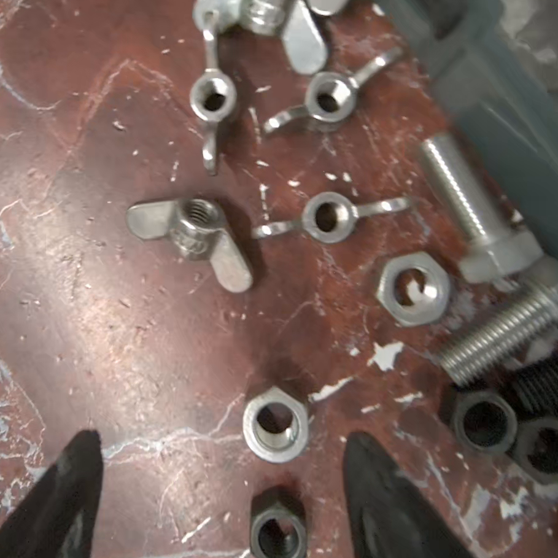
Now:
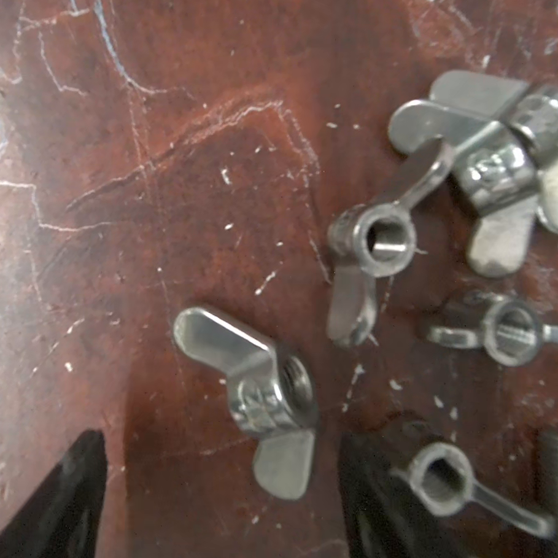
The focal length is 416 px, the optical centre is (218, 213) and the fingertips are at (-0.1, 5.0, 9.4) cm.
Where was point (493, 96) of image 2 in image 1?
out of view
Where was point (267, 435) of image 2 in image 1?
[209, 255]
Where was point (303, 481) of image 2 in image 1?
[245, 270]
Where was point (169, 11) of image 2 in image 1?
[39, 55]
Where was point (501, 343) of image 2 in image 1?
[328, 107]
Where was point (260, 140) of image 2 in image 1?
[127, 90]
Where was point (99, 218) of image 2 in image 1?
[62, 195]
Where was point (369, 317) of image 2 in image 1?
[213, 147]
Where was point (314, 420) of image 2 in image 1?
[223, 226]
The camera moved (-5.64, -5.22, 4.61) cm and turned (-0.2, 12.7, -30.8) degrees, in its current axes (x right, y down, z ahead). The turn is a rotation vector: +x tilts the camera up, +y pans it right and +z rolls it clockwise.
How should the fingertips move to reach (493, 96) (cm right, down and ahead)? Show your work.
Same point in image 1: out of view, so can't triangulate
Depth: about 12.1 cm
Right of the camera: about 8.0 cm
Down from the camera: about -3.2 cm
Offset = (right, down, depth) - fingertips = (8.0, -3.2, 12.1) - (-0.1, 5.0, 9.4) = (8.1, -8.2, 2.7) cm
If I closed now, would that point be between the fingertips? no
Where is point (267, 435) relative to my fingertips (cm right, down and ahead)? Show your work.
Same point in image 1: (209, 255)
Lens distortion: small
Corrected for the turn = (209, 255) rotated by (0.2, -12.7, 30.8) degrees = (98, 219)
Disparity in y = 219 - 435 = -216 px
Pixels from centre = 219 - 213 = 6 px
Depth = (focal length * move down - pixels from centre * move ahead) / disparity = (416 * (-5.22) - 6 * 4.61) / (-216) = (-2171.52 - 27.66) / (-216) = -2199.18 / (-216) = 10.2 cm
Right of the camera: about 1.2 cm
Down from the camera: about 5.1 cm
Offset = (right, down, depth) - fingertips = (1.2, 5.1, 10.2) - (-0.1, 5.0, 9.4) = (1.3, 0.1, 0.8) cm
If I closed now, would that point be between the fingertips? maybe
